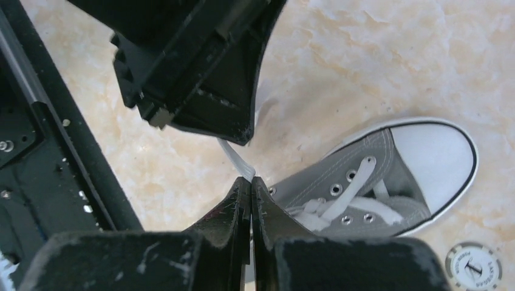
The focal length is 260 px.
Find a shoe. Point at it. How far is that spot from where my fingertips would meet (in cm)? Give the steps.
Where the fingertips would meet: pixel (250, 183), depth: about 14.9 cm
Shoe: pixel (392, 178), depth: about 19.2 cm
Ahead = object depth - fingertip depth = 19.2 - 14.9 = 4.3 cm
Right of the fingertips: about 10.3 cm
Down from the fingertips: about 0.3 cm
Straight-line distance = sqrt(ahead^2 + right^2 + down^2) = sqrt(4.3^2 + 10.3^2 + 0.3^2) = 11.2 cm
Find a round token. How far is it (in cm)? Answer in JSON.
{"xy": [472, 263], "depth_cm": 21.3}
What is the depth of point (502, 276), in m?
0.211
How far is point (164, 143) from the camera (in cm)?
27.4
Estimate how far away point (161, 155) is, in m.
0.273
